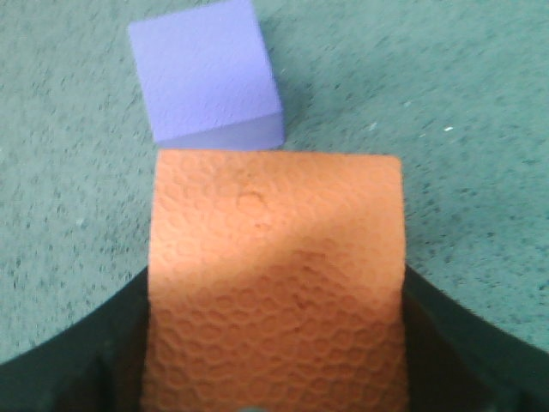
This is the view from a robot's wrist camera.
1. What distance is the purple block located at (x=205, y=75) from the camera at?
Roughly 19.4 centimeters.
